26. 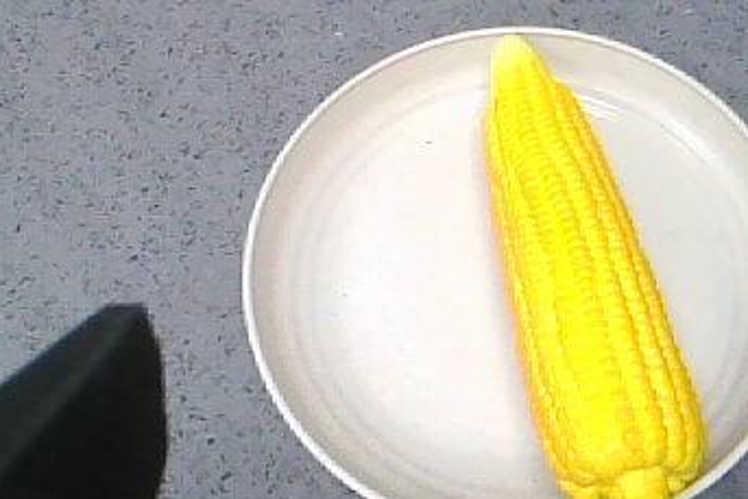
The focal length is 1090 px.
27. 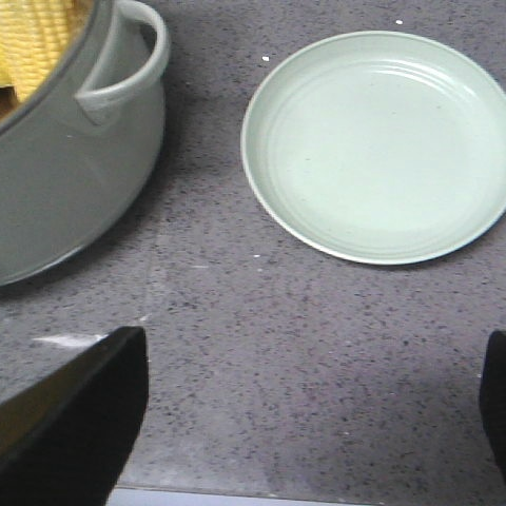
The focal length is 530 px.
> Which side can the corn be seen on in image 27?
Left.
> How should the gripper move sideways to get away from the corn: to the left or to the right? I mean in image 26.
Left.
